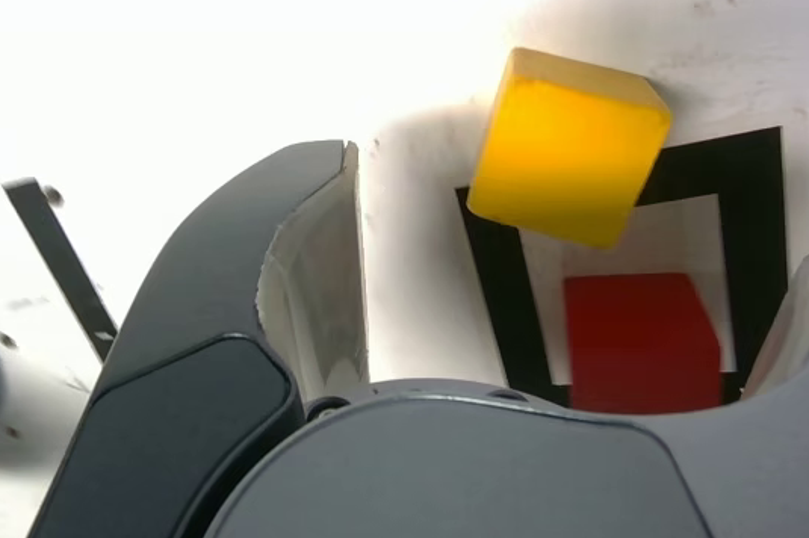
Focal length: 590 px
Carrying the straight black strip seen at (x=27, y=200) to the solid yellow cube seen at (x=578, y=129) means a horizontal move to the right in the frame.
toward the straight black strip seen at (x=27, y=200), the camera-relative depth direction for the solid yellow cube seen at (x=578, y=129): farther
